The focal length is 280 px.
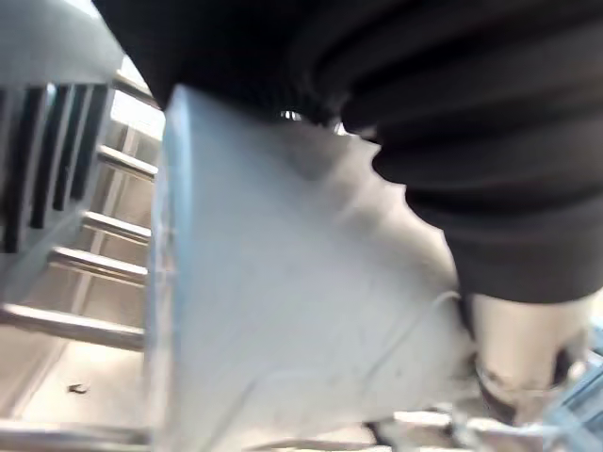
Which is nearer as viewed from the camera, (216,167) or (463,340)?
(216,167)

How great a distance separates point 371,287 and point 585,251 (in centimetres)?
3.9

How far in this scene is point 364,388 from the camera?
0.236ft

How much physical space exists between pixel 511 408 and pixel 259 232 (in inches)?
3.55

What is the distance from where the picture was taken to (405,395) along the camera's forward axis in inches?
3.06

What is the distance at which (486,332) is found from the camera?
7.5 centimetres

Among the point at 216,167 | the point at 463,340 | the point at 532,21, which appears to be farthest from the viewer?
the point at 463,340

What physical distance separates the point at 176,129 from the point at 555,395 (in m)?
0.114

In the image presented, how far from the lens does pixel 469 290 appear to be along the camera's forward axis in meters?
0.070

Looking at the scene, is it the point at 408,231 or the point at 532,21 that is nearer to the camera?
the point at 532,21

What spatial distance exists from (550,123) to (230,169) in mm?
55

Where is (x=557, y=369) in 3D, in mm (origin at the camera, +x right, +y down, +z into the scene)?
(61, 34, 71)

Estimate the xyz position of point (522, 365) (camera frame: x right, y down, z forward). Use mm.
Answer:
(55, 34, 75)

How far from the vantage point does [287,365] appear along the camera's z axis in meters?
0.062

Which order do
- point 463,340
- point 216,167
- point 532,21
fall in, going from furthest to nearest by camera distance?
1. point 463,340
2. point 216,167
3. point 532,21

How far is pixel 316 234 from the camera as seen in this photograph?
0.213 feet

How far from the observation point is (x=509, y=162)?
4.3 cm

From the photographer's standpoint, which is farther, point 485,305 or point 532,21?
point 485,305

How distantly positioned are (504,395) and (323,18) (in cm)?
10.5

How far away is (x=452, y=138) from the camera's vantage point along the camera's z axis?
0.155 feet

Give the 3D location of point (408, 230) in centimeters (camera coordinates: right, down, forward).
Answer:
(2.6, -0.1, 7.7)

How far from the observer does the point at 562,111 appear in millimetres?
40
